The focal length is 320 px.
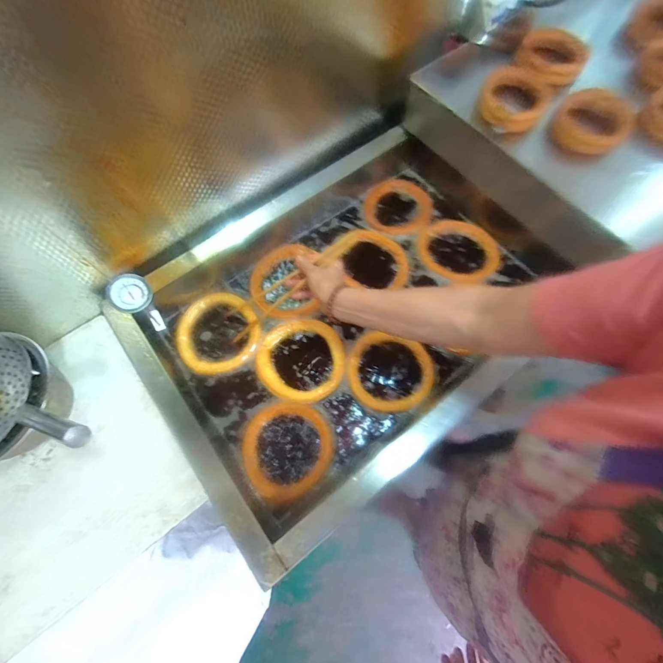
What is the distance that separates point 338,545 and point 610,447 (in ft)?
3.831

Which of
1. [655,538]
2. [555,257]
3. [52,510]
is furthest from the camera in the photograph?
[555,257]

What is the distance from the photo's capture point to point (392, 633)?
3.727ft

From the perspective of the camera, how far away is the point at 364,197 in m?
0.812

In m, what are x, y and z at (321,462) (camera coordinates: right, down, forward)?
(-0.018, 0.240, 0.597)

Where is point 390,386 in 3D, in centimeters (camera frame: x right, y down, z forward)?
(12.0, 11.1, 65.6)

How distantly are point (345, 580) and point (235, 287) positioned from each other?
1085 mm

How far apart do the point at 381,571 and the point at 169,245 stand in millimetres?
1266

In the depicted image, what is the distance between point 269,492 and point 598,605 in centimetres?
47.3

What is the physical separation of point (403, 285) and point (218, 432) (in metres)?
0.495

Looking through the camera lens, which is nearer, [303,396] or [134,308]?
[134,308]

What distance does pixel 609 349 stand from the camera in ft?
0.882

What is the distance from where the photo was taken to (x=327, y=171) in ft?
2.677

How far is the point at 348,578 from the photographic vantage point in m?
1.143

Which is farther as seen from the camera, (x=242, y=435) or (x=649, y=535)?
(x=242, y=435)

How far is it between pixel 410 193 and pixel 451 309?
524 mm

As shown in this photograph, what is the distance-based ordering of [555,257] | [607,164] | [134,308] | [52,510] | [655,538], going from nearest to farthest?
[655,538] < [134,308] < [52,510] < [555,257] < [607,164]

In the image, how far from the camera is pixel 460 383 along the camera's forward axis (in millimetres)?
633

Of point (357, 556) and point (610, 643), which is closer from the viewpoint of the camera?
point (610, 643)

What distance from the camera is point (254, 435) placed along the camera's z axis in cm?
61.7

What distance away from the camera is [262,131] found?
0.892 meters

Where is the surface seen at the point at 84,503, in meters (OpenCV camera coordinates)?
(-0.403, 0.281, 0.528)

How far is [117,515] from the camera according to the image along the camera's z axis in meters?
0.525
